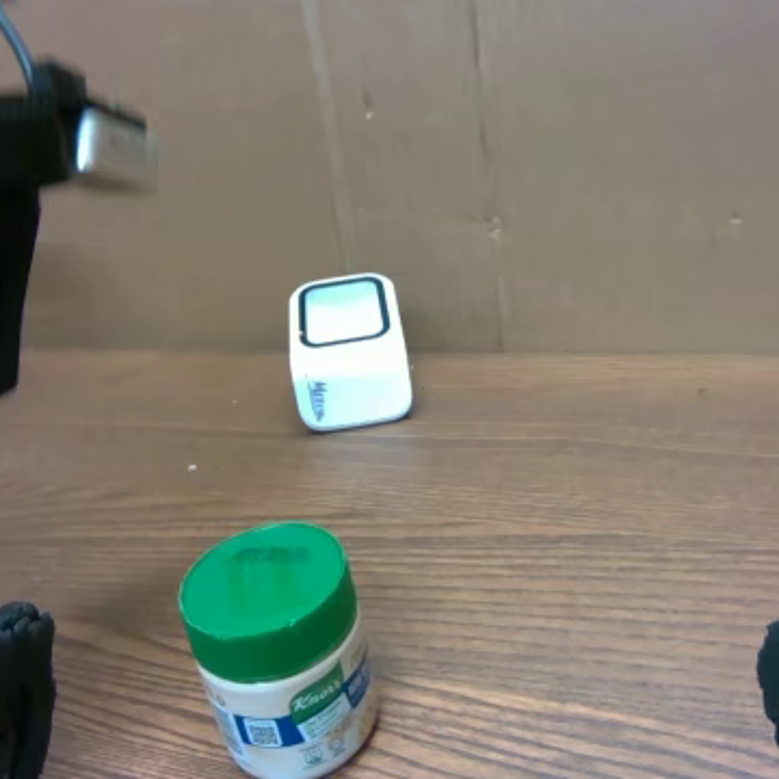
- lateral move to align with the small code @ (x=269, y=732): left: 5.9 centimetres
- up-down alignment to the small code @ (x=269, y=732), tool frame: down: 15.1 centimetres
